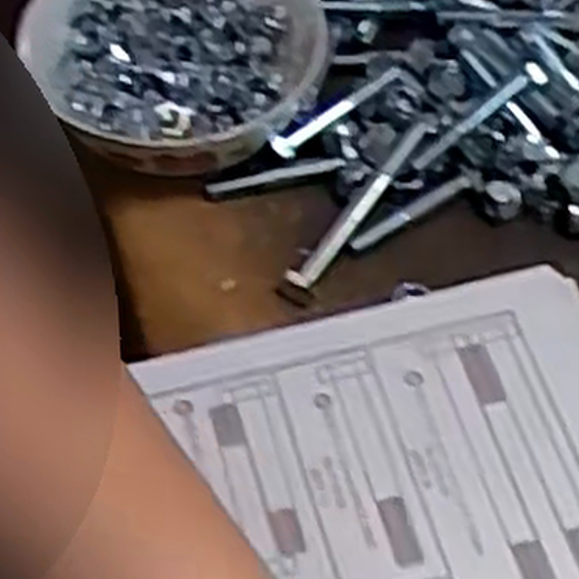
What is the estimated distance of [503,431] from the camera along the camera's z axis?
1.471ft

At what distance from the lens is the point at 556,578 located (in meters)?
0.41

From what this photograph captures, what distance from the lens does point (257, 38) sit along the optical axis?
1.846 ft

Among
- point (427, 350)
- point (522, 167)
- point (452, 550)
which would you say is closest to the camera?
point (452, 550)

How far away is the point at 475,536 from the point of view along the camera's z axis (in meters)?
0.42

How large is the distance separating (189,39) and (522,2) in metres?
0.16

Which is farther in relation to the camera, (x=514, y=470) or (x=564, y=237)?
(x=564, y=237)

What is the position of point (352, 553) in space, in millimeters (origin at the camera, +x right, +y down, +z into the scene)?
(22, 93, 418)

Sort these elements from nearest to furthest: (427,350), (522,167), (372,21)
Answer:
(427,350) < (522,167) < (372,21)

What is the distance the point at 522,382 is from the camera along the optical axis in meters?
0.46

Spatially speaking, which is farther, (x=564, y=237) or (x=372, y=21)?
(x=372, y=21)

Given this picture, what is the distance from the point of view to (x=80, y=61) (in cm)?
55.2

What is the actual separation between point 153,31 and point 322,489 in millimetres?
239

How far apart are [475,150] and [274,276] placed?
0.11 meters

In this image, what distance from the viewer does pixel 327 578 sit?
1.358 feet

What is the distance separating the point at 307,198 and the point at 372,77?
0.08 m

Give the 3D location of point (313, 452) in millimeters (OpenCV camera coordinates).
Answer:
(9, 60, 442)

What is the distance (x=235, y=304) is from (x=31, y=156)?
0.22 m

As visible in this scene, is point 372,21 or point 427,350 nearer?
point 427,350

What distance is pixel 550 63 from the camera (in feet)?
1.82

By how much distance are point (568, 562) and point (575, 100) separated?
224mm

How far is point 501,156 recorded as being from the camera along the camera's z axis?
54.6 cm

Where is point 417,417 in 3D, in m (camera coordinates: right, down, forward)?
(0.049, 0.048, 0.450)
